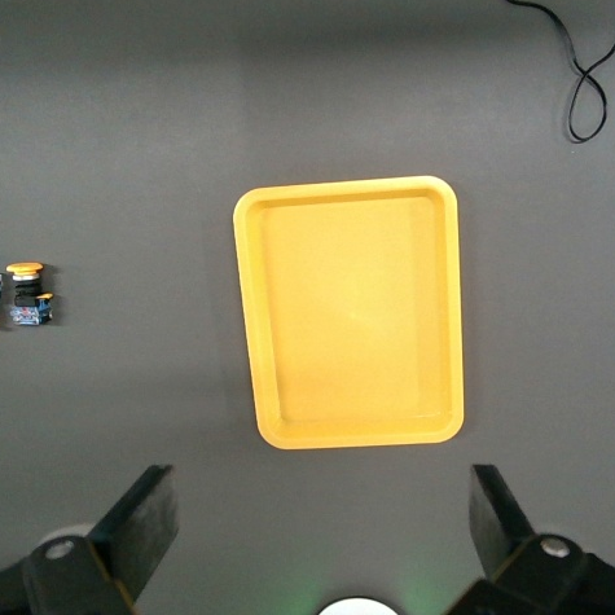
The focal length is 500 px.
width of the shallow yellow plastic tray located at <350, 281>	26.6 cm
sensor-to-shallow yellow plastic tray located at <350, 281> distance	63.4 cm
